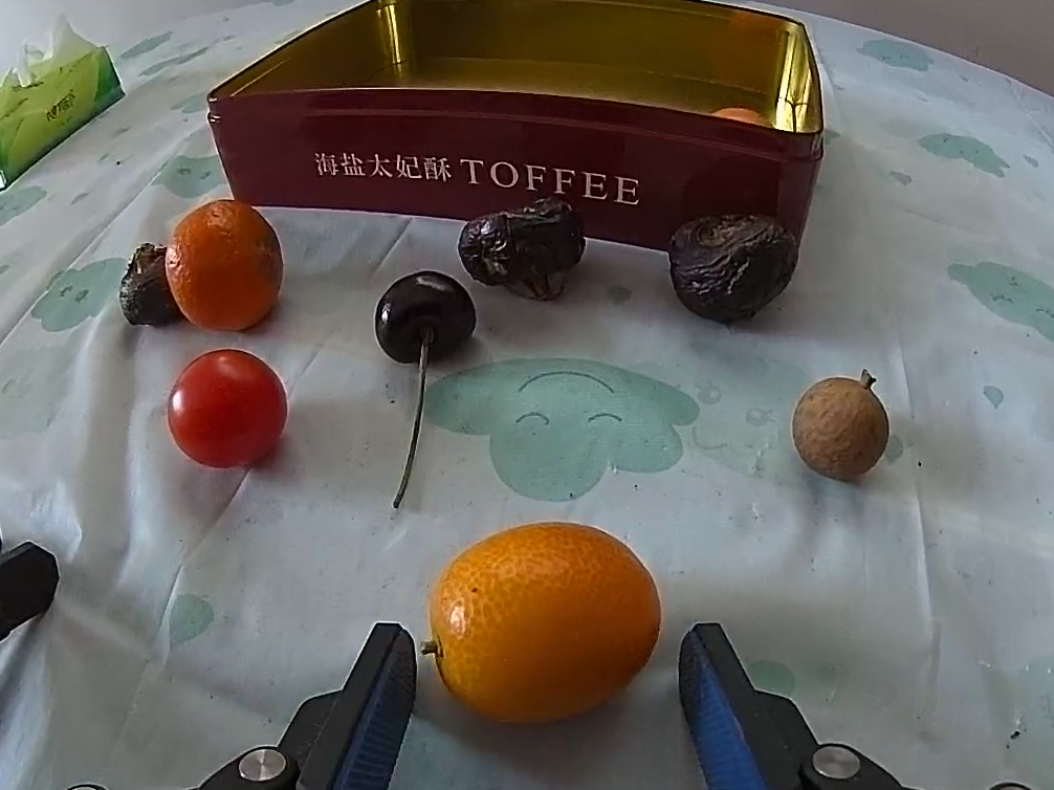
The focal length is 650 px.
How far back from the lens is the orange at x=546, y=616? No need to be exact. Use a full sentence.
Relative to the camera, the orange at x=546, y=616 sits at a depth of 10 cm.
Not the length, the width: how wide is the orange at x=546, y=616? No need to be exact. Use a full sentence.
Measured across, the orange at x=546, y=616 comes to 4 cm.
